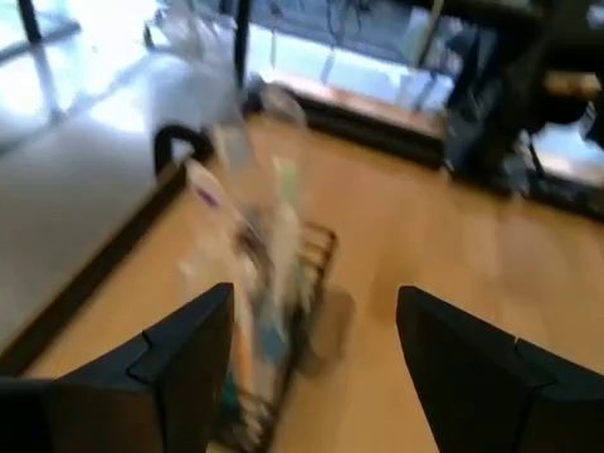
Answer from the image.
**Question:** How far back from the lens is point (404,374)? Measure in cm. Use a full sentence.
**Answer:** From where the picture was taken, point (404,374) is about 36.7 centimeters away.

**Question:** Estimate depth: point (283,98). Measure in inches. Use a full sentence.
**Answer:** Measured from the camera, point (283,98) is 25.7 inches away.

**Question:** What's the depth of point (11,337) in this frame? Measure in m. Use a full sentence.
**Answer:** The estimated depth of point (11,337) from the camera is 0.296 meters.

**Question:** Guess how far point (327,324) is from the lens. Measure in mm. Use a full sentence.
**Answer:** Point (327,324) lies at roughly 389 millimeters from the camera.

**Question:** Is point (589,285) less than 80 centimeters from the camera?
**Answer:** Yes.

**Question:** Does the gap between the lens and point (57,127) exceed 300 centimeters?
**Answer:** No.

